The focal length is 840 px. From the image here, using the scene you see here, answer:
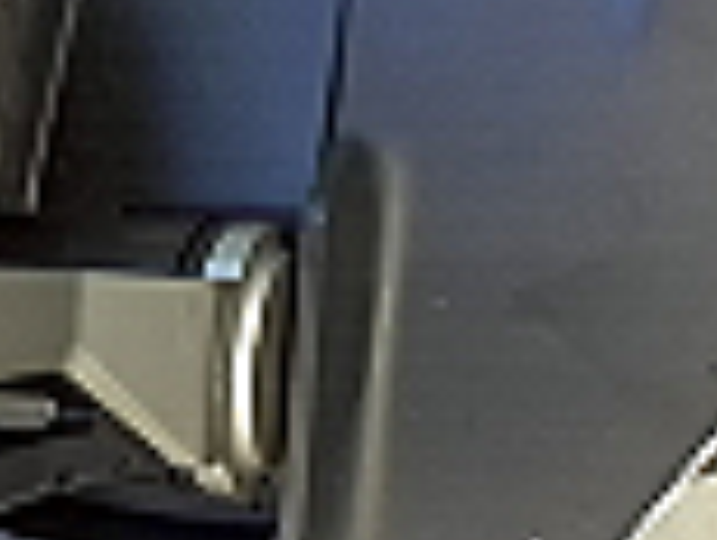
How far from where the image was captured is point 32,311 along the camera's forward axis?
0.753 ft

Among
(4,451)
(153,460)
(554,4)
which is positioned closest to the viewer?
(4,451)

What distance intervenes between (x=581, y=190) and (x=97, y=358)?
0.240 metres

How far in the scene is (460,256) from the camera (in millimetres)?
397

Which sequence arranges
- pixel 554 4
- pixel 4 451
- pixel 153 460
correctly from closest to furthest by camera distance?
pixel 4 451 → pixel 153 460 → pixel 554 4

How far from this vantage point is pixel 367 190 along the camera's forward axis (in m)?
0.398

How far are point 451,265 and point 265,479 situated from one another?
130 mm

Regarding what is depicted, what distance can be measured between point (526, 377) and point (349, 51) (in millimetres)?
178

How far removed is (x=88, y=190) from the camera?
0.459 meters

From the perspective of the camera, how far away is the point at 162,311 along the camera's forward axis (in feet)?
0.954

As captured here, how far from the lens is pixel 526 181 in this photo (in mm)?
402

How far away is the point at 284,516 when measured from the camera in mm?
368

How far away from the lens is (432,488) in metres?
0.378

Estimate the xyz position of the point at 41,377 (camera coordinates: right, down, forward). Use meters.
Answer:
(-0.096, 0.033, 0.247)

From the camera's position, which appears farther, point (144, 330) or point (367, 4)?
point (367, 4)

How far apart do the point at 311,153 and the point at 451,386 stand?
13.5cm

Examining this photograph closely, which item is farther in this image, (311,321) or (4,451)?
(311,321)

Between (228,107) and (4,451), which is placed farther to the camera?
(228,107)

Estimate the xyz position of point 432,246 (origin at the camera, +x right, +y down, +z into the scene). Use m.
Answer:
(0.034, -0.011, 0.397)

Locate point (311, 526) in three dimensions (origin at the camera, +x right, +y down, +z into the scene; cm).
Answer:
(-2.1, 11.5, 37.1)

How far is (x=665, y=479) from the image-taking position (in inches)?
14.06

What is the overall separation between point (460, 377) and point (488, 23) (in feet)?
0.554
